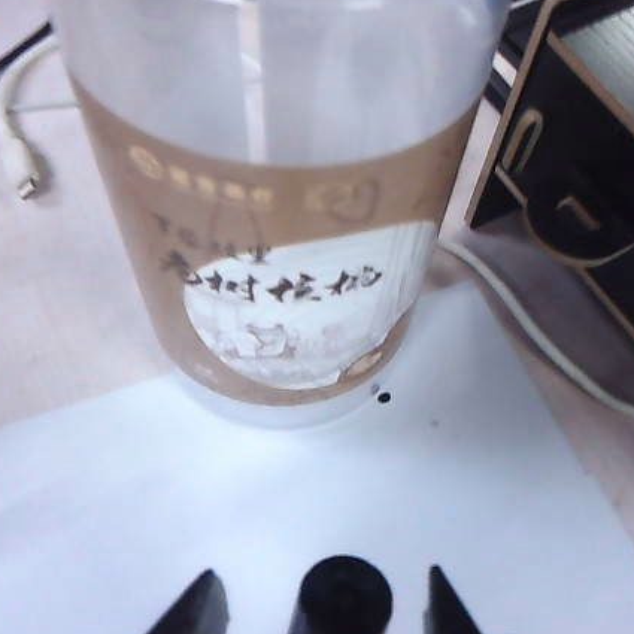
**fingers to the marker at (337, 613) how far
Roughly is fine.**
1 centimeter.

